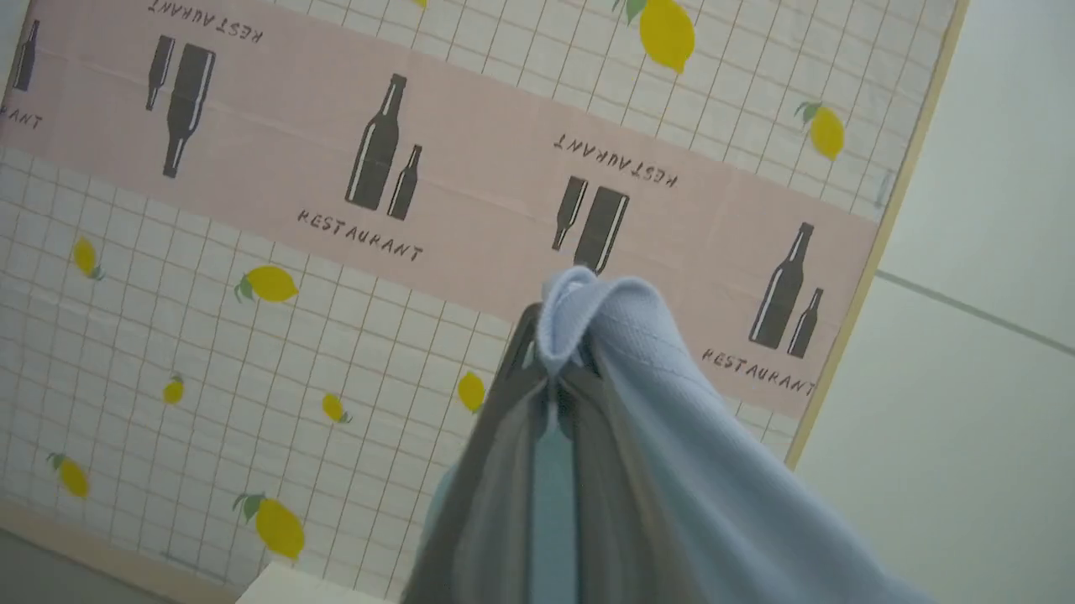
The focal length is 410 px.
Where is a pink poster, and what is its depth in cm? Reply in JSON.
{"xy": [252, 114], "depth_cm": 53.4}
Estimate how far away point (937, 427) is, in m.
0.739
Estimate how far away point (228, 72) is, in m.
0.528
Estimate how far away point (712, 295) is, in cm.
56.7
